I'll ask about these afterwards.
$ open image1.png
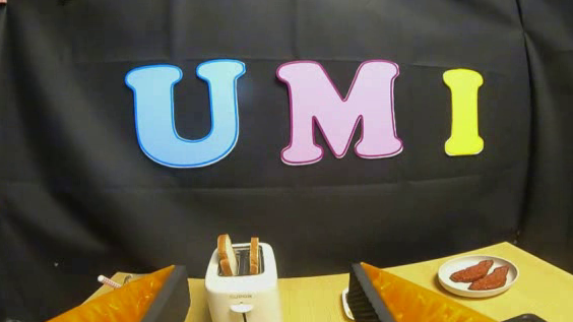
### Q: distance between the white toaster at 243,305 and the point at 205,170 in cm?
42.0 centimeters

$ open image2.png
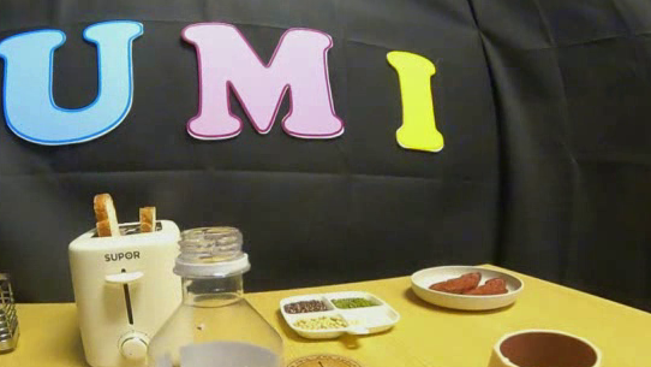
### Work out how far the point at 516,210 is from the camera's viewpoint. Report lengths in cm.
113.1 centimeters

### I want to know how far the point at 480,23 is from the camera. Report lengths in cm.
121.1 centimeters

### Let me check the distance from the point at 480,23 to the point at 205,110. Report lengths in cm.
106.6 centimeters

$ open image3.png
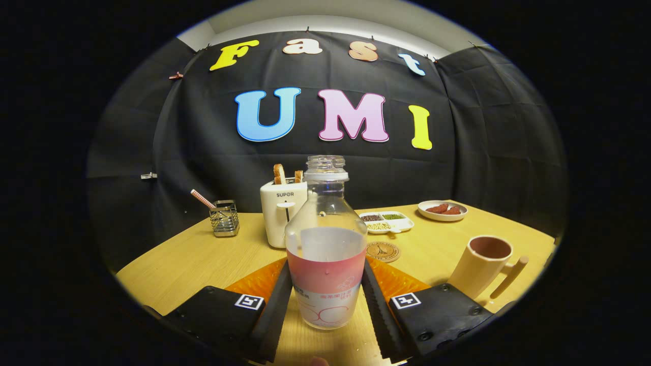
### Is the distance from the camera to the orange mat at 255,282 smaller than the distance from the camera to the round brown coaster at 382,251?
yep

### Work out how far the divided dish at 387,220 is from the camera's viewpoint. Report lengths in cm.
47.2 centimeters

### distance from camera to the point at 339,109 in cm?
66.6 centimeters

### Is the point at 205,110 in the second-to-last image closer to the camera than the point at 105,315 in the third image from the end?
nope

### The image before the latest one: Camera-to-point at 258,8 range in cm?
82.3 centimeters

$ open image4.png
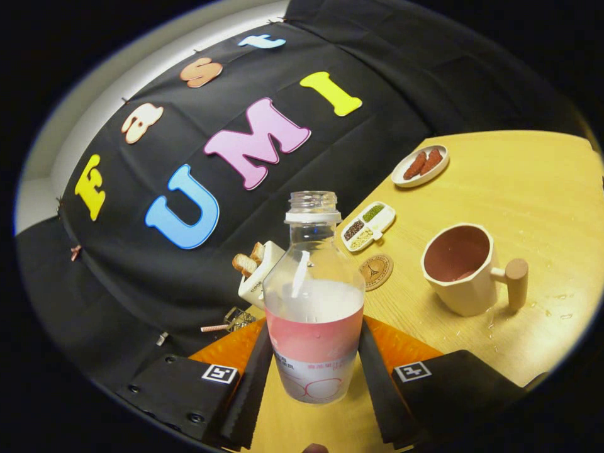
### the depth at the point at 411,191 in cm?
55.0 centimeters

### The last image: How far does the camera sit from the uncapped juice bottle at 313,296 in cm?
9.8 centimeters

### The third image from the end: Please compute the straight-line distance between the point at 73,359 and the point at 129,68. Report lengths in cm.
60.8 centimeters

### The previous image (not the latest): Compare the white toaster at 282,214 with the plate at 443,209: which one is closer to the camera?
the white toaster

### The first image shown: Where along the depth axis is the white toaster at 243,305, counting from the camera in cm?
48.1 centimeters

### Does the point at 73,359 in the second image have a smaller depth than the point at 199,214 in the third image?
yep

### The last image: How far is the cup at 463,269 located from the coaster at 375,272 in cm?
20.7 centimeters

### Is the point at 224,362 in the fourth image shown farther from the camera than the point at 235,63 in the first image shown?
nope

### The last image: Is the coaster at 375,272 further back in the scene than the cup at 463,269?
yep

